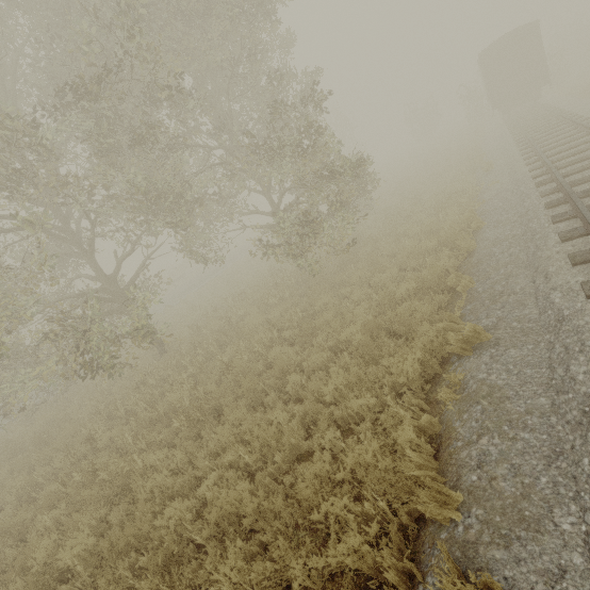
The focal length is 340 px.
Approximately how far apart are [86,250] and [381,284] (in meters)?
10.4

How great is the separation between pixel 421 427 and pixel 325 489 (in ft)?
4.87

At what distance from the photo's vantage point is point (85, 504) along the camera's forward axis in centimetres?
629

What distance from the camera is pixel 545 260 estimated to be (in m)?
5.76

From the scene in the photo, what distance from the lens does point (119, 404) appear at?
10.3m

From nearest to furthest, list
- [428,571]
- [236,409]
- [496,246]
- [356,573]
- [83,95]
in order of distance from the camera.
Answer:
[428,571] → [356,573] → [236,409] → [496,246] → [83,95]

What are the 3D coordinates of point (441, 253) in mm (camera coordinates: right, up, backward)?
(3906, 1067, -8903)

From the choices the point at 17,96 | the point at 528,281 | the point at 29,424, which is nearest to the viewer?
the point at 528,281

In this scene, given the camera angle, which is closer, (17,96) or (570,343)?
(570,343)

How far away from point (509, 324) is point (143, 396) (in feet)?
30.7

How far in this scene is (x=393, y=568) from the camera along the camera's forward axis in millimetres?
2997

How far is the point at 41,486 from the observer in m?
8.66

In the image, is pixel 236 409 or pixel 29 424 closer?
pixel 236 409

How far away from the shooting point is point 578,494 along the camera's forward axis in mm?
2588

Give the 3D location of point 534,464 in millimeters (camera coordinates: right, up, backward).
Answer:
(2227, -1583, -2971)

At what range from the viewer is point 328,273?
13616mm

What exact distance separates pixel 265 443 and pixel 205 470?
1.45m

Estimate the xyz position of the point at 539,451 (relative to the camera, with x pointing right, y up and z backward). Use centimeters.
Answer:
(234, -149, -306)

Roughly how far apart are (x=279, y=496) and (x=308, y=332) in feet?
14.5

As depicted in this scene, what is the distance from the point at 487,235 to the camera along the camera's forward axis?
826cm

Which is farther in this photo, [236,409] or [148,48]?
[148,48]

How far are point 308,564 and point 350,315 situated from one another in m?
5.55
